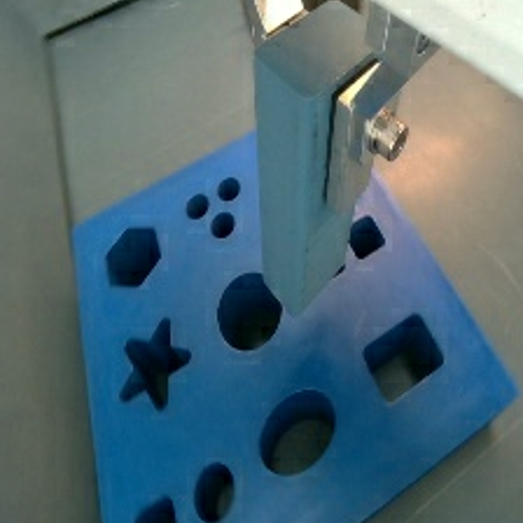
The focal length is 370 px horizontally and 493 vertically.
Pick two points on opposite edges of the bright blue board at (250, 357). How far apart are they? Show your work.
Actual size ≈ 22.7 cm
Edge pixels: (96, 444), (430, 256)
Size in pixels = √((430 − 96)² + (444 − 256)²) = 383 px
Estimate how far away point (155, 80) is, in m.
0.45
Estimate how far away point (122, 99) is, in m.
0.43
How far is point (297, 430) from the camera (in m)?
0.25
